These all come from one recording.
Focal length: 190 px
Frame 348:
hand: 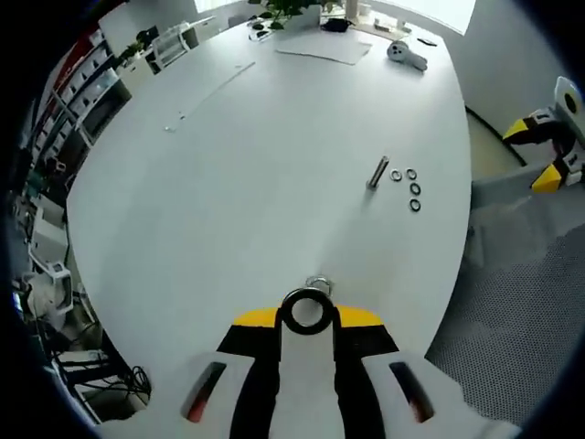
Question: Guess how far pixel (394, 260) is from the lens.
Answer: 8.8 inches

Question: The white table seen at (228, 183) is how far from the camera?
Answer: 10.5 inches

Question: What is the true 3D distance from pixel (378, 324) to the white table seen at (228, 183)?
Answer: 10.3 inches

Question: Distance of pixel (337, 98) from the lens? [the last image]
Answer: 12.6 inches

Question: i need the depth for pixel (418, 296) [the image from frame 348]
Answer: 8.1 inches

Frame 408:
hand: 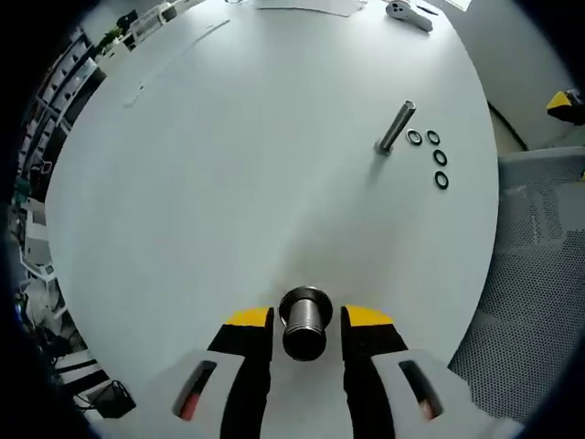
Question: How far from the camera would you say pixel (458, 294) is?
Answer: 5.4 inches

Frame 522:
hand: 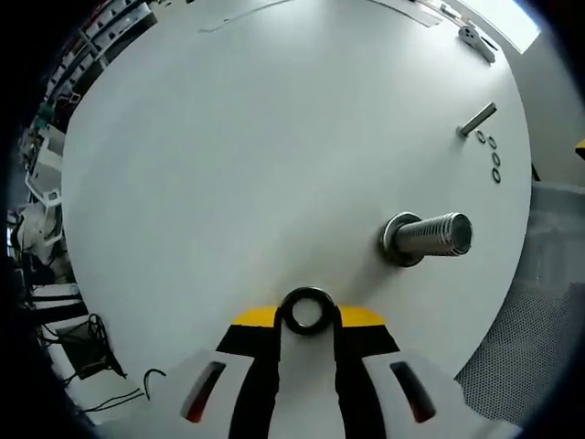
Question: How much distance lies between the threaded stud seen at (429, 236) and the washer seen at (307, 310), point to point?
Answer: 3.7 inches

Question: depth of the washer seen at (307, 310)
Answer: 5.0 inches

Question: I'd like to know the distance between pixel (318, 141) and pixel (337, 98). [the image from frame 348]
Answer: 5.1 inches

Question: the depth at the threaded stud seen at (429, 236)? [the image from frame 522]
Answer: 3.2 inches

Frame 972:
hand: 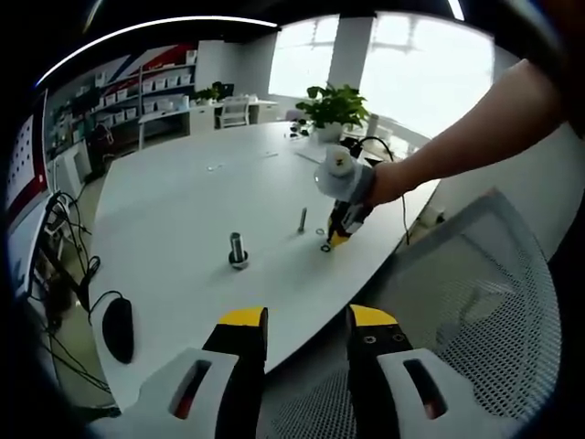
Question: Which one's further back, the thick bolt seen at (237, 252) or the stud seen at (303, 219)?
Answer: The stud

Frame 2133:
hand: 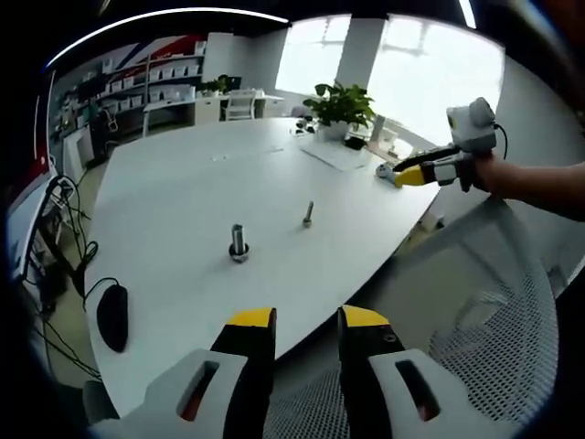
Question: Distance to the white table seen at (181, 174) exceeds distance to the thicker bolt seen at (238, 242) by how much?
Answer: 7.9 inches

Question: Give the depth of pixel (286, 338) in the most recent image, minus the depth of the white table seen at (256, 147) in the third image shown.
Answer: 3.7 inches

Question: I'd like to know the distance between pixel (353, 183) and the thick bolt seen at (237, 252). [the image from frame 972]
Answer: 8.3 inches

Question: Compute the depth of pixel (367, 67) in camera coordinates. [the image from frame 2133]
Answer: 89.6 inches

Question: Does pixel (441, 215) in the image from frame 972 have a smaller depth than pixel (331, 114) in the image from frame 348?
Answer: Nope

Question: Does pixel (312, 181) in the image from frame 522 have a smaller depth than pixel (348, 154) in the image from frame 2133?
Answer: Yep

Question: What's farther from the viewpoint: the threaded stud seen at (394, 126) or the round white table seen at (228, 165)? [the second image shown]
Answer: The round white table

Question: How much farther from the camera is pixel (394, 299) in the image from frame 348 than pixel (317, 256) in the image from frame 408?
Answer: 2.4 inches

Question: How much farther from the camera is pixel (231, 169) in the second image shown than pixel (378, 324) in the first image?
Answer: 3.2 inches

